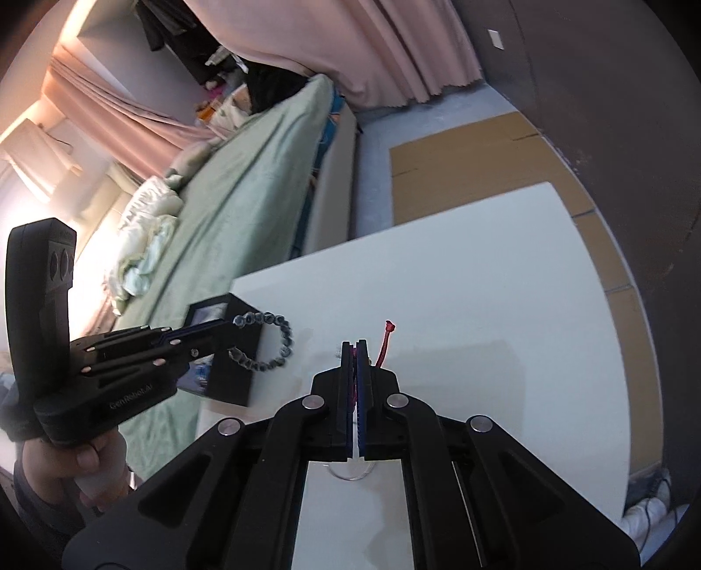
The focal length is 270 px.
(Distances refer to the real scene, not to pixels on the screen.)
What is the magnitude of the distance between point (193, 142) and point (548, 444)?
2.154m

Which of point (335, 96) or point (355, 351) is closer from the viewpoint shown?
point (355, 351)

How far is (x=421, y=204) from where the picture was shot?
92.1 centimetres

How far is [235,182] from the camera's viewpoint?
2.259 feet

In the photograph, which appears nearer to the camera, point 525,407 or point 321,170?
point 525,407

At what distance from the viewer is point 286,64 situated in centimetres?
101.8

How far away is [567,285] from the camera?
157 millimetres

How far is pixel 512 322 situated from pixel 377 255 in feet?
0.497

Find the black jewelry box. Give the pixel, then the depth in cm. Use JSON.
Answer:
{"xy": [232, 383], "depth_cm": 25.2}

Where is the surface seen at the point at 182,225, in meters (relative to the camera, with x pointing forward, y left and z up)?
(0.872, 0.645, 0.215)

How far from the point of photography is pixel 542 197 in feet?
0.655

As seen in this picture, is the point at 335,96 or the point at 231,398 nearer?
the point at 231,398

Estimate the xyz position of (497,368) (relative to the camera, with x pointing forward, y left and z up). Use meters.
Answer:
(0.163, -0.103, -0.062)

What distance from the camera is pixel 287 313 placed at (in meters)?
0.306

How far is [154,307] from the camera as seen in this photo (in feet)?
1.939

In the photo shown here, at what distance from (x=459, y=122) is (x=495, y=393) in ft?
4.290

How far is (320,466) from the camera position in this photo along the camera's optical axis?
0.189 meters

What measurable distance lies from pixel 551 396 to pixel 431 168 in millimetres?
1033
